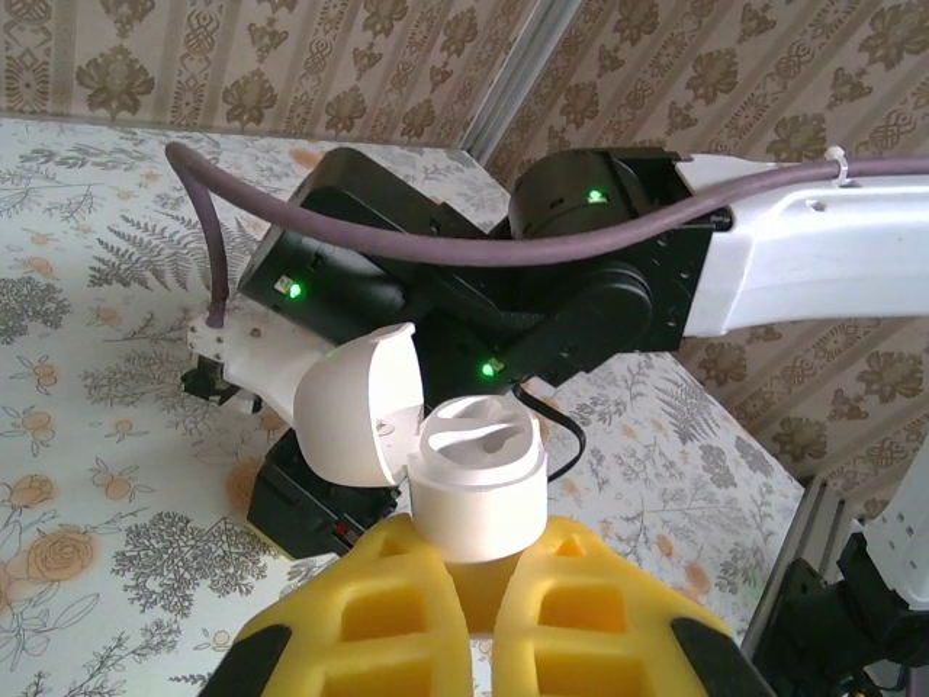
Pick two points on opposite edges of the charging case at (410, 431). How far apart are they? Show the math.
Actual span ~ 4.3 cm
Endpoints: (315, 364), (544, 527)
Apparent span = sqrt((544 - 315)**2 + (527 - 364)**2) = 281 px
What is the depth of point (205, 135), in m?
0.59
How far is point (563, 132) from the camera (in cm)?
89.0
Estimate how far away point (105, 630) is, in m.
0.27
